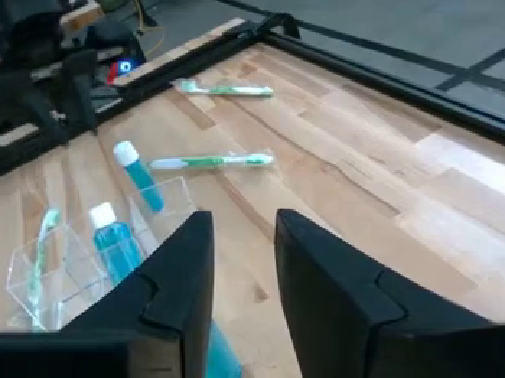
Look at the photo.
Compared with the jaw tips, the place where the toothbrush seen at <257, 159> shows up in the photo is higher.
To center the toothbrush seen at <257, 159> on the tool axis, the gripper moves 45 millimetres right and 143 millimetres down.
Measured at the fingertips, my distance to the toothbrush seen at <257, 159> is 444 millimetres.
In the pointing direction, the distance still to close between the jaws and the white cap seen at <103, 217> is 296 millimetres.
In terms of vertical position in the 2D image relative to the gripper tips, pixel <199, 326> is further down.
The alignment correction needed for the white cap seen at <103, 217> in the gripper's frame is 110 millimetres left and 153 millimetres down.
